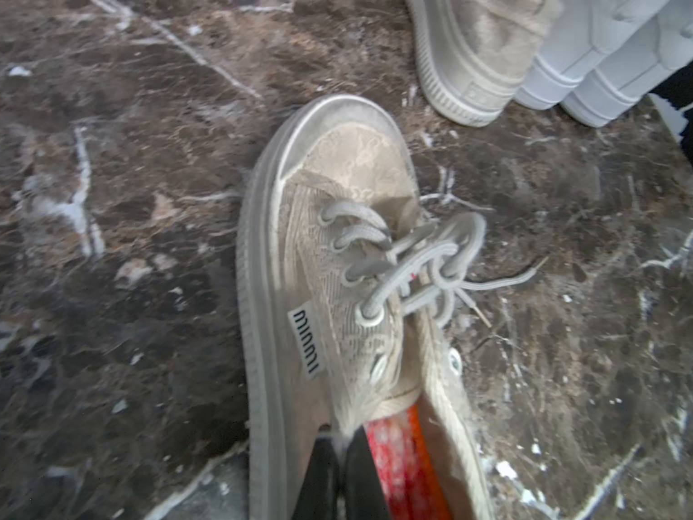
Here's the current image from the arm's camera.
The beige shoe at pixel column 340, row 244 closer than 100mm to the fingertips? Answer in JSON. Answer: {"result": true}
